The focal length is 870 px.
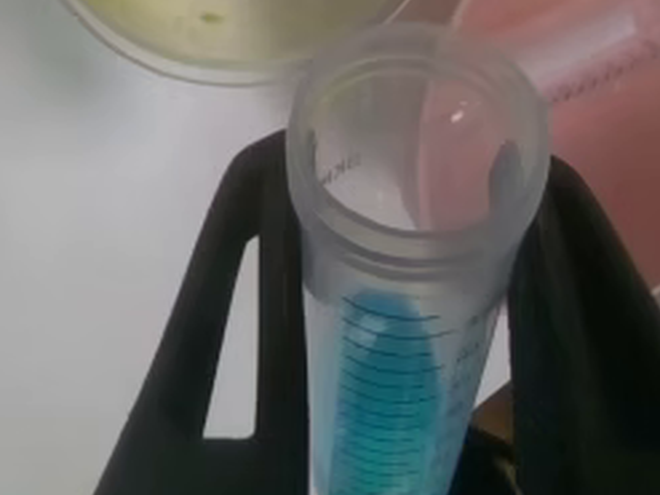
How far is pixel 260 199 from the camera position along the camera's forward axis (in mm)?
115

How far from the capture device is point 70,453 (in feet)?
1.01

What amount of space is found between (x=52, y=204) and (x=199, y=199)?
1.82 inches

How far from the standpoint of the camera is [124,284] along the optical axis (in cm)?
28.3

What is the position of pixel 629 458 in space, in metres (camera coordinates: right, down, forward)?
(0.027, 0.019, 0.078)

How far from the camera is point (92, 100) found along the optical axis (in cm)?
24.8

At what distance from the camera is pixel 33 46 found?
234 mm

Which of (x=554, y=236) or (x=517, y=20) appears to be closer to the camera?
(x=554, y=236)

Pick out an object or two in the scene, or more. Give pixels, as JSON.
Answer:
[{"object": "empty clear tube", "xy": [634, 6]}]

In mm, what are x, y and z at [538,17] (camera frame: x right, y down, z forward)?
(67, -74, 278)

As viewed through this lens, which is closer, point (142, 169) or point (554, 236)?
point (554, 236)

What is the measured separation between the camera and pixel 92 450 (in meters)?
0.31

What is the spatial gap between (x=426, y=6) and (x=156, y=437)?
168 mm

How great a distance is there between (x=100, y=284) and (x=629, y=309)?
21.4cm

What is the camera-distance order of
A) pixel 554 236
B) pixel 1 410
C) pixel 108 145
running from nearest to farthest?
1. pixel 554 236
2. pixel 108 145
3. pixel 1 410

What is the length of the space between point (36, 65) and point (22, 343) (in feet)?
0.30

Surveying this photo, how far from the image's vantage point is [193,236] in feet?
0.94

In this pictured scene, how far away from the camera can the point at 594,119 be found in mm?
313
